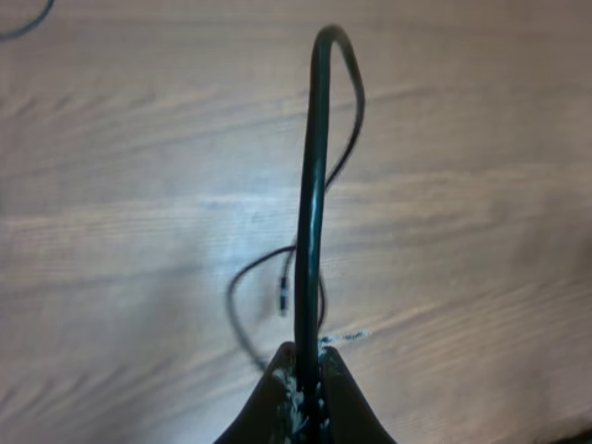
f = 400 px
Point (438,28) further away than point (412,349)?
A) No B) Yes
B)
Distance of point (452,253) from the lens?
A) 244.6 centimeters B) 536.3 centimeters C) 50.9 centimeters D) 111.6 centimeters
C)
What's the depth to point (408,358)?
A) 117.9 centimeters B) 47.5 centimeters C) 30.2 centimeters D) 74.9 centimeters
B)
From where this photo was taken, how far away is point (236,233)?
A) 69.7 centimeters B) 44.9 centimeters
B)
